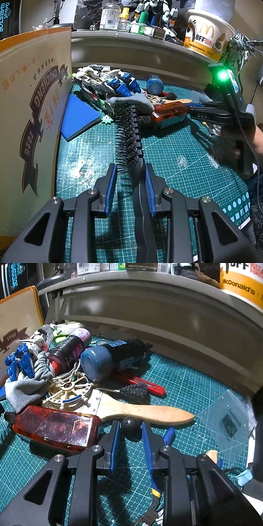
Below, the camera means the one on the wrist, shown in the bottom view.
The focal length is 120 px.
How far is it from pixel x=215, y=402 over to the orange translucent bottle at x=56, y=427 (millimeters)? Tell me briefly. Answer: Measured in 3D, the distance from pixel x=215, y=402 to the orange translucent bottle at x=56, y=427 is 198 mm.
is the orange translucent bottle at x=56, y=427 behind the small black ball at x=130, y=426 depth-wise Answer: no
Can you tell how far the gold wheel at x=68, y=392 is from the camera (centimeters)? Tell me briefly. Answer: Relative to the camera, the gold wheel at x=68, y=392 sits at a depth of 13.2 cm.
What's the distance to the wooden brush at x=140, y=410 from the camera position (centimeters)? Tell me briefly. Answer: The wooden brush at x=140, y=410 appears at a camera distance of 13.3 cm.
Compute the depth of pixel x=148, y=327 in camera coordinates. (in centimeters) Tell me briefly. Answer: Seen from the camera, pixel x=148, y=327 lies at a depth of 23.9 cm.
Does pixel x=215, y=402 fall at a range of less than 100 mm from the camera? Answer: no
